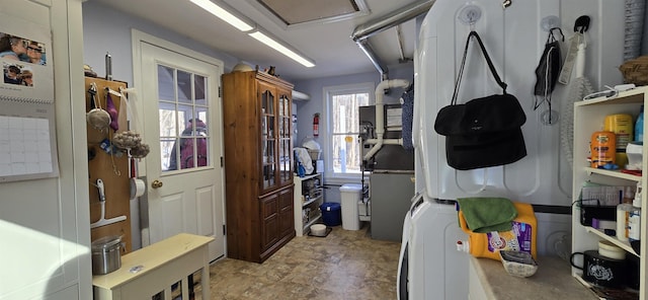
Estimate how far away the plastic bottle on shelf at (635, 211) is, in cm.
77.1
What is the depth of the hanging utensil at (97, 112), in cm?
161.8
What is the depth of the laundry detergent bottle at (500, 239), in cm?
111.1
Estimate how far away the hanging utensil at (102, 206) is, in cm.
166.9
